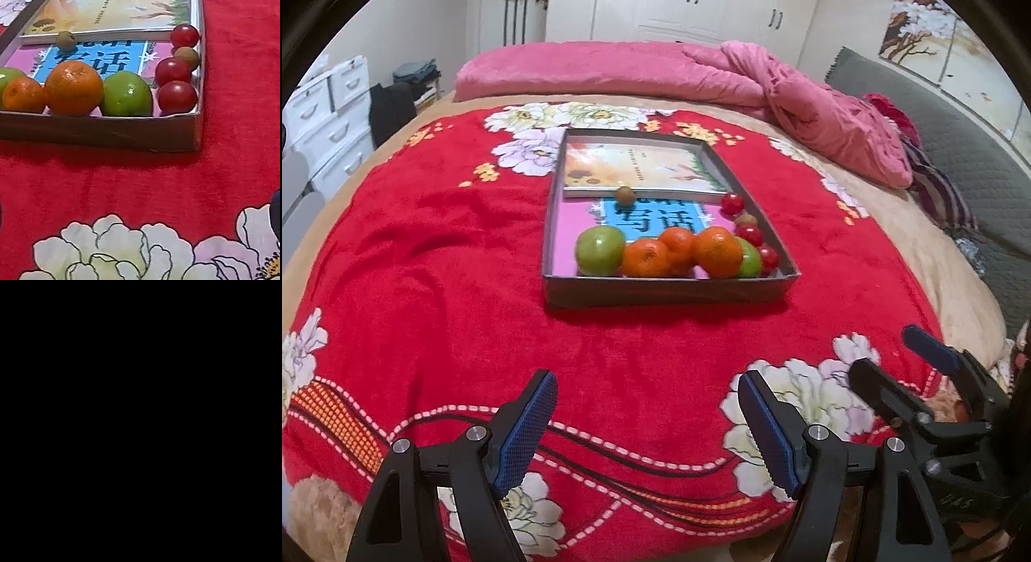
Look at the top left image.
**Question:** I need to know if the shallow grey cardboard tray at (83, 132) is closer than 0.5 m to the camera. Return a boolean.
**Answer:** true

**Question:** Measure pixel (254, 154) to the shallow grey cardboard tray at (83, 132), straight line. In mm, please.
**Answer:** approx 128 mm

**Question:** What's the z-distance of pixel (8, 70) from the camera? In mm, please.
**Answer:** Pixel (8, 70) sits about 277 mm away.

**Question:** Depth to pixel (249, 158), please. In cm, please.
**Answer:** 22.6 cm, roughly.

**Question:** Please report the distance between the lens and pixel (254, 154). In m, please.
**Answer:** It's 0.228 m away.

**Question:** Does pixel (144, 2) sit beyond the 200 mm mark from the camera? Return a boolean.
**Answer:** true

